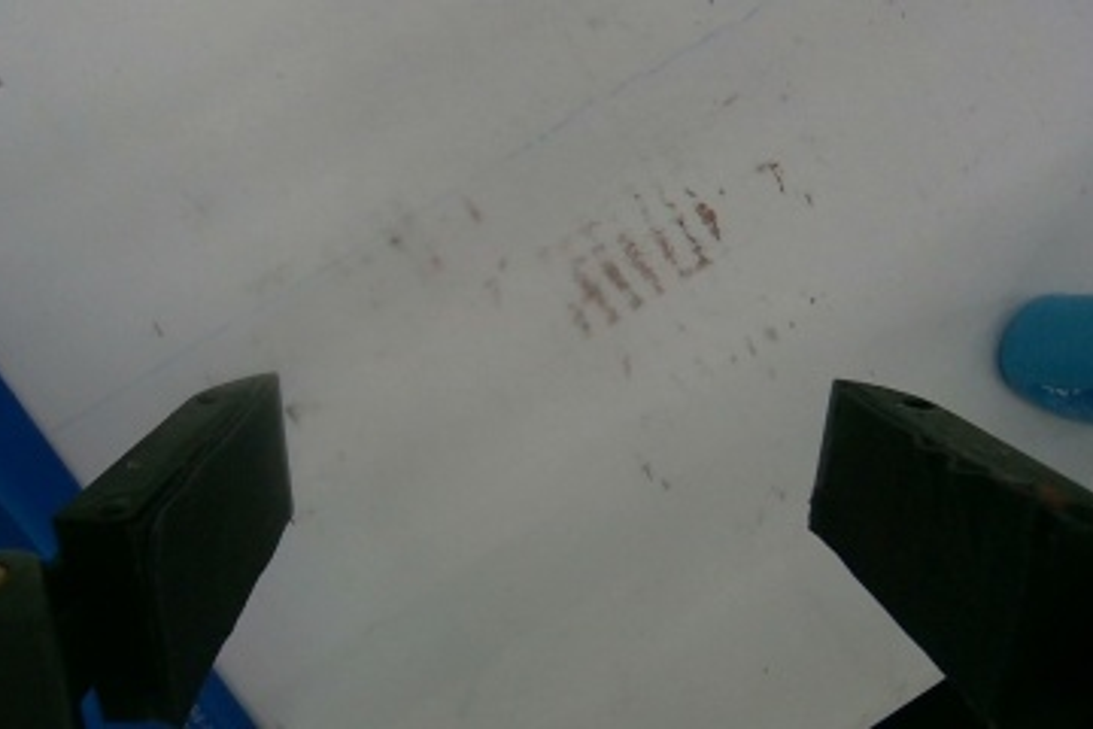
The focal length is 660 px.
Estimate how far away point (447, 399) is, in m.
0.259
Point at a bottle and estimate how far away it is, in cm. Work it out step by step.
Location: (1070, 356)
Opposite edges: (1061, 296), (1061, 414)
Span in the image = 414 - 296 = 118 px
True span ≈ 4.9 cm
Distance from the camera = focal length · true span / span in the image = 660 · 4.9 / 118 = 27.4 cm
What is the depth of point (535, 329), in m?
0.260
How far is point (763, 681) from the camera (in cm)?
28.9
